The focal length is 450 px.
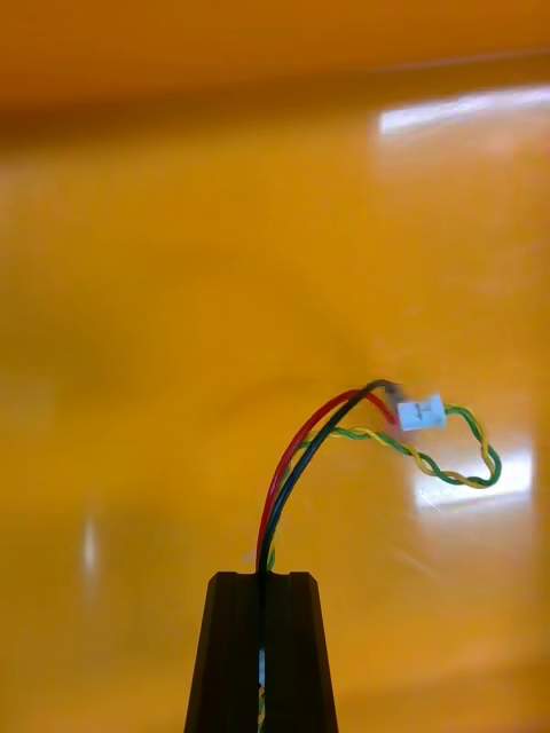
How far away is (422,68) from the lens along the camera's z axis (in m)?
0.113

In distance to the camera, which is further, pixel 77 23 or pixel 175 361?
pixel 175 361

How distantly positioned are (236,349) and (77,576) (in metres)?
0.100

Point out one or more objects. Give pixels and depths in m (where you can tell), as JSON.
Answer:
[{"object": "cable", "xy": [306, 460]}, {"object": "white plug", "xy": [423, 412], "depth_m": 0.145}]

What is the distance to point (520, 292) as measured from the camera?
13.6 cm

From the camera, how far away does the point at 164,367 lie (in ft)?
0.439

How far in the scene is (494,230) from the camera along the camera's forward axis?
129 millimetres

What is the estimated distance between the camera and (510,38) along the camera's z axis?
11.1 centimetres

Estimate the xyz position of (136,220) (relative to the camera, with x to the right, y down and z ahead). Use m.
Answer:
(-0.034, -0.039, 0.119)

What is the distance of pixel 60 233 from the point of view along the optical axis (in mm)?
118

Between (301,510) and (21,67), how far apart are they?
147 mm

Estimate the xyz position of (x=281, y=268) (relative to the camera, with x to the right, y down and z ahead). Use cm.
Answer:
(0.4, -2.7, 12.7)

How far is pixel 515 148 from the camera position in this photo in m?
0.121

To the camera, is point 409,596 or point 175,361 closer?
point 175,361

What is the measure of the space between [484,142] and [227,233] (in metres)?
0.073

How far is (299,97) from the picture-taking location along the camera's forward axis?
4.44 inches

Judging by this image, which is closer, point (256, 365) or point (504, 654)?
point (256, 365)

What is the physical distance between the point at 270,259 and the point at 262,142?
0.097 feet
